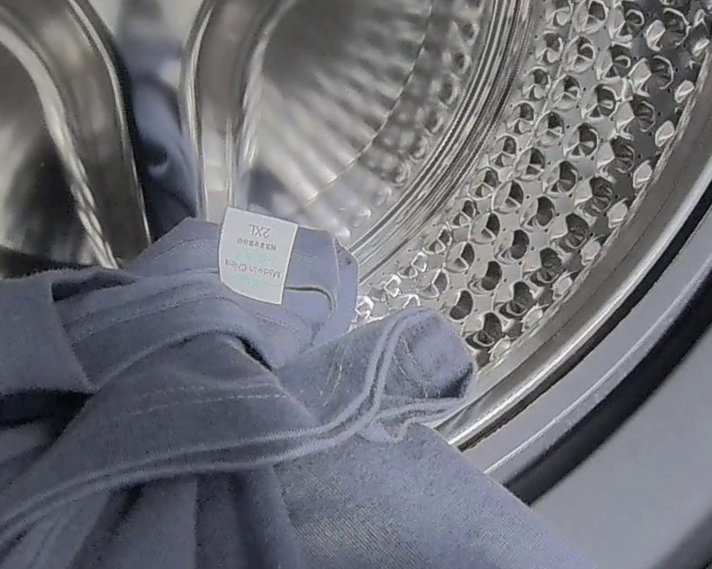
Input: Is the spot at pixel 585,167 or is the white tag at 254,255 the farther one from the camera? Use a full sentence.
Output: Of the two, the spot at pixel 585,167 and the white tag at 254,255, the farther is the spot at pixel 585,167.
Input: Depth estimate for the spot at pixel 593,214, please. Use a full sentence.
Output: The camera is separated from the spot at pixel 593,214 by 25.4cm.
Input: Give me the depth of the spot at pixel 436,97. Use a full sentence.
Output: The spot at pixel 436,97 has a depth from the camera of 35.0cm.
Input: The spot at pixel 162,100 closer than the spot at pixel 678,321? Yes or no?
Output: no
Input: How much distance separates the camera from the spot at pixel 65,30? Use a full sentence.
Output: The camera sees the spot at pixel 65,30 at a depth of 19.2cm.
